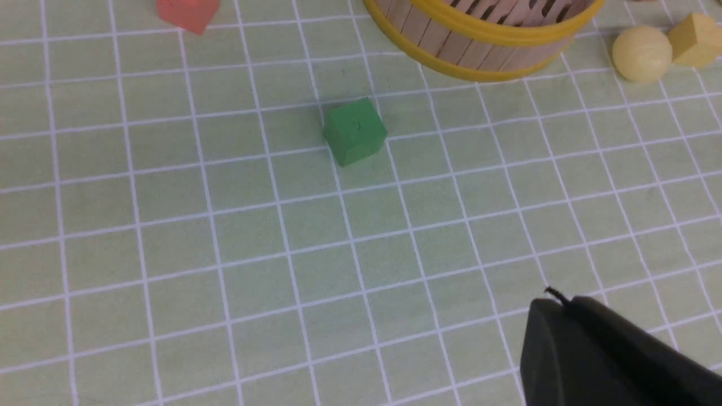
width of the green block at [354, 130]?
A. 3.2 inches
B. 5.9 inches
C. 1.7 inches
C
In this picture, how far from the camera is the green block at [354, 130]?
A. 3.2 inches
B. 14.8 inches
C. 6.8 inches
B
